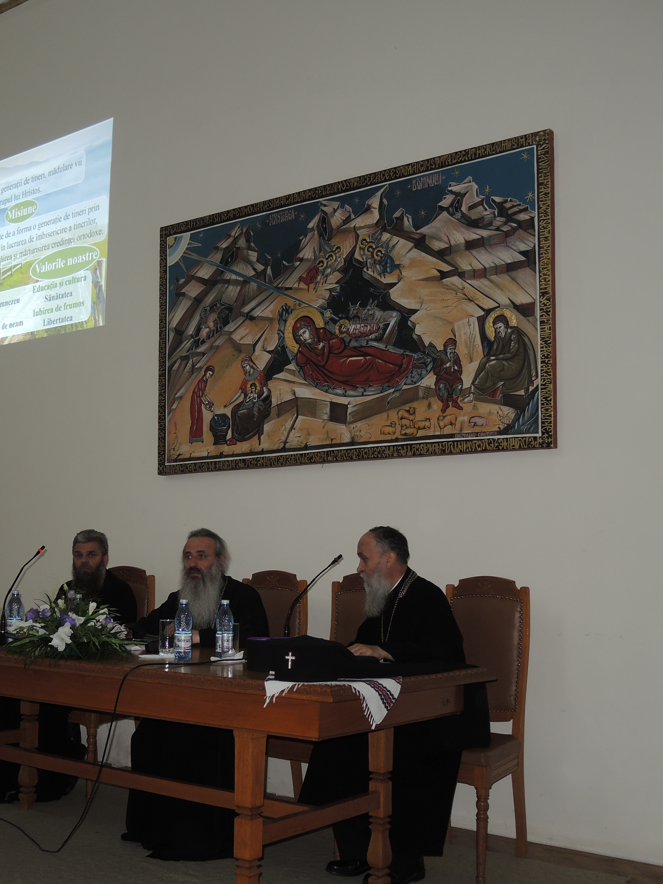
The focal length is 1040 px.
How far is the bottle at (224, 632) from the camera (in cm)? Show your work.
Opposite edges: (225, 599), (225, 657)
Physical size parallel to the image plane ≈ 21.7 cm
Apparent size = 657 − 599 = 58 px
Distance from the camera = focal length × physical size ÷ apparent size = 1040 × 21.7 ÷ 58 = 389.1 cm
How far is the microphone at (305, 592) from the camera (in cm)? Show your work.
Opposite edges: (338, 554), (283, 633)
Physical size parallel to the image plane ≈ 35.6 cm
Apparent size = √((338 − 283)² + (633 − 554)²) = 96 px
Distance from the camera = focal length × physical size ÷ apparent size = 1040 × 35.6 ÷ 96 = 385.7 cm
